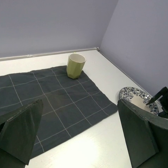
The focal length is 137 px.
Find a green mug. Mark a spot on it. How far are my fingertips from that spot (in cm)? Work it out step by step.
Where the fingertips would meet: pixel (80, 101), depth ~ 14.9 cm
Green mug: pixel (76, 65), depth ~ 63.4 cm
Ahead = object depth - fingertip depth = 63.4 - 14.9 = 48.5 cm
Right of the fingertips ~ -3.8 cm
Down from the fingertips ~ -11.2 cm
Total distance = sqrt(ahead**2 + right**2 + down**2) = sqrt(48.5**2 + (-3.8)**2 + (-11.2)**2) = 49.9 cm
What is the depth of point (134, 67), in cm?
88.8
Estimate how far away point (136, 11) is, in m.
0.795
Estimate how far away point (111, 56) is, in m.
1.020
